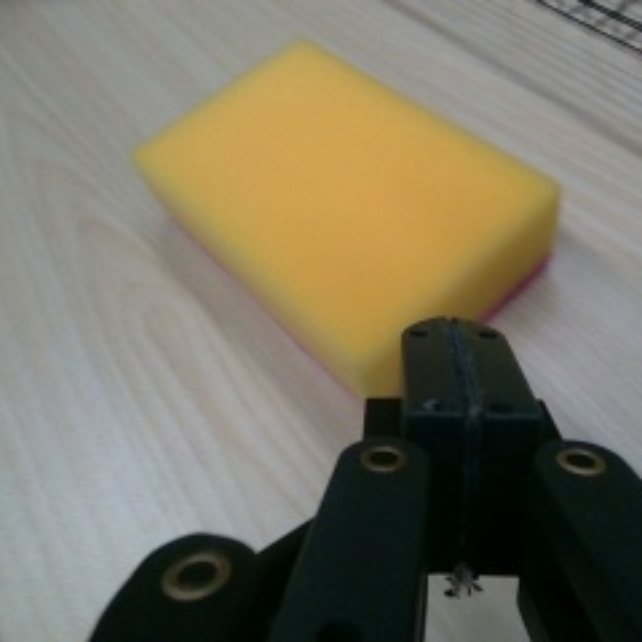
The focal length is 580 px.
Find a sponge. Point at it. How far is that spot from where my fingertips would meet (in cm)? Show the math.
Where the fingertips would meet: at (435, 354), depth: about 11.2 cm
Sponge: at (346, 201), depth: about 14.8 cm
Ahead = object depth - fingertip depth = 14.8 - 11.2 = 3.6 cm
Right of the fingertips: about -2.0 cm
Down from the fingertips: about -3.7 cm
Straight-line distance = sqrt(ahead^2 + right^2 + down^2) = sqrt(3.6^2 + (-2.0)^2 + (-3.7)^2) = 5.5 cm
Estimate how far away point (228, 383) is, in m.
0.162
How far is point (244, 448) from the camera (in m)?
0.152
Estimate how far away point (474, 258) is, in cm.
13.6
